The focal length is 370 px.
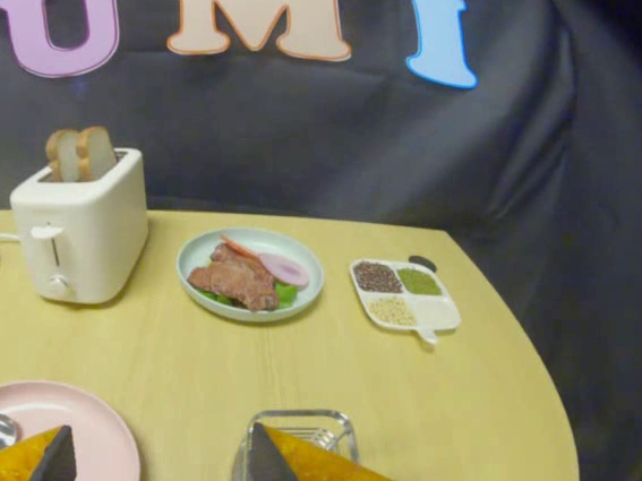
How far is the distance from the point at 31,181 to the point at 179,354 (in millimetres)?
309

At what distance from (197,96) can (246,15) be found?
0.215 m

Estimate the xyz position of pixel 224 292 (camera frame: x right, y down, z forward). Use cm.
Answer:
(-11.6, 7.2, 43.6)

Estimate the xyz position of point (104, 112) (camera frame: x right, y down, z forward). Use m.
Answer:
(-0.389, -0.307, 0.601)

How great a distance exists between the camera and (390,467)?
0.987ft

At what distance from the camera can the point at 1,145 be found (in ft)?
1.851

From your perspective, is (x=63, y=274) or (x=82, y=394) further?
(x=63, y=274)

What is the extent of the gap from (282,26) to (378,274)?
1.717ft

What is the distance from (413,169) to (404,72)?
0.228m

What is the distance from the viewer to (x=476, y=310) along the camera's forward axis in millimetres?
586

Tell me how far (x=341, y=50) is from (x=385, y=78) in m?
0.102

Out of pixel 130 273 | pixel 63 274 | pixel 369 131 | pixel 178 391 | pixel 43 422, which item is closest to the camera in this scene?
pixel 43 422

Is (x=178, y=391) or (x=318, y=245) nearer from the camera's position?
(x=178, y=391)

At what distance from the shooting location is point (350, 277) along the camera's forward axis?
58.5 cm

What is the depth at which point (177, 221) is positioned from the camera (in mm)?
642

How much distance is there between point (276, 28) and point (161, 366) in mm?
663

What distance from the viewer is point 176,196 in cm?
72.8

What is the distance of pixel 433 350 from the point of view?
0.476 meters

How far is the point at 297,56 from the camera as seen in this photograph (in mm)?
619

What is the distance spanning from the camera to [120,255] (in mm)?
416

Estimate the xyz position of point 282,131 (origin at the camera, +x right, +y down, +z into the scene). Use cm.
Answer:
(-5.9, -24.0, 69.4)

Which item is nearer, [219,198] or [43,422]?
[43,422]

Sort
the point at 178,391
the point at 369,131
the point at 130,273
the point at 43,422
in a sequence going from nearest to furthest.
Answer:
the point at 43,422 < the point at 178,391 < the point at 130,273 < the point at 369,131
